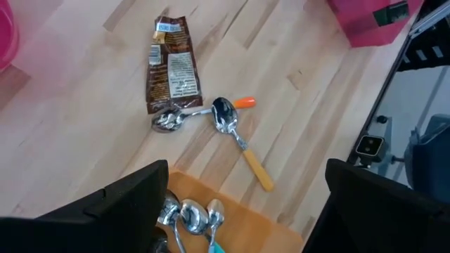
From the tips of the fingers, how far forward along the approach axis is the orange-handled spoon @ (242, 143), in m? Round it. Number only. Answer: 0.24
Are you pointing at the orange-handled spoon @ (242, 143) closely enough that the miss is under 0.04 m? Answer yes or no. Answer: No
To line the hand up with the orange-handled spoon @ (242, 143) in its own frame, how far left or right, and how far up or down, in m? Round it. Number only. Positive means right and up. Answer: (0.01, -0.09)
